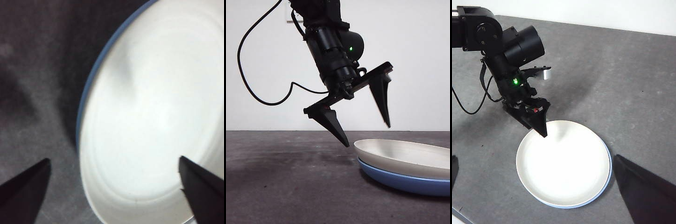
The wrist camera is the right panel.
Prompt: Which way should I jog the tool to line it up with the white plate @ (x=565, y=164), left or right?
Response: right

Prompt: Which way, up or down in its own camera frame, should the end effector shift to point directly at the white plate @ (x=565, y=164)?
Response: down

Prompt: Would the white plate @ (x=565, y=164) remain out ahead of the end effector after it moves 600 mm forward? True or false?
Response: false

